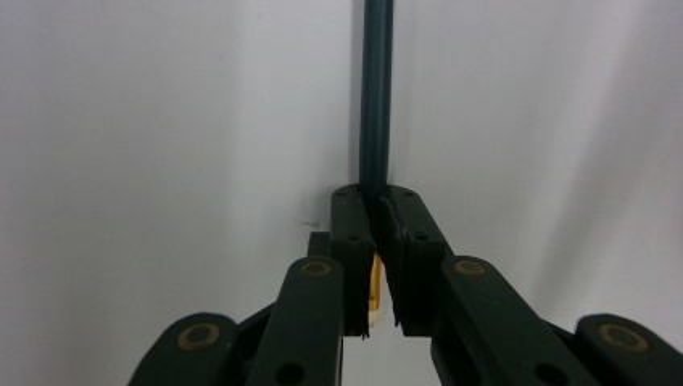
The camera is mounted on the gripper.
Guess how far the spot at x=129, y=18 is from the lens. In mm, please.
86 millimeters
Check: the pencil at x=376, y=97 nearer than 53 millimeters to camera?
no
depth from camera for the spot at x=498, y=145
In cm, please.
10.4 centimeters
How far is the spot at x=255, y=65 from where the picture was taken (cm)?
9.2 centimeters
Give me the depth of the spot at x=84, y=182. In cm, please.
9.9 centimeters
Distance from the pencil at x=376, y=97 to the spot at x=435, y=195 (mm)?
37 millimeters
